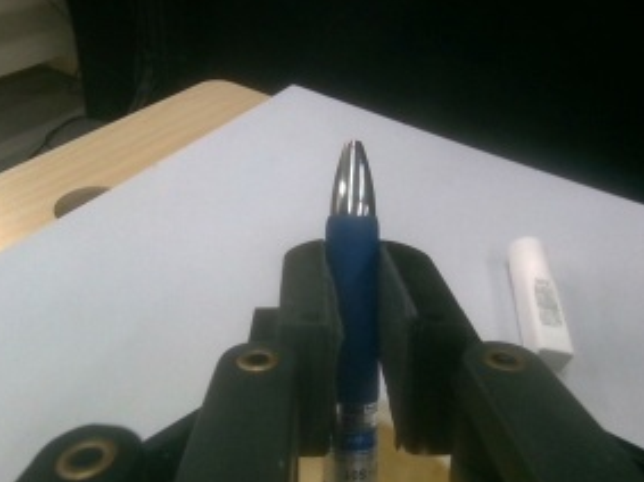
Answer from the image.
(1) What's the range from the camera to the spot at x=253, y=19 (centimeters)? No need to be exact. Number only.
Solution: 94
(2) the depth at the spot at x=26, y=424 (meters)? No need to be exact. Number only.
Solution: 0.21
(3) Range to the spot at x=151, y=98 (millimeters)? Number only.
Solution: 1393
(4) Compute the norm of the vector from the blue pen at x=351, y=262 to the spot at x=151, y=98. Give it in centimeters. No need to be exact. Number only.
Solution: 145
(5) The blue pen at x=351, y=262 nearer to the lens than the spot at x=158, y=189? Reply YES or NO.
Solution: YES
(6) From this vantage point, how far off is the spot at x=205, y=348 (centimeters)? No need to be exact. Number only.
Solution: 25
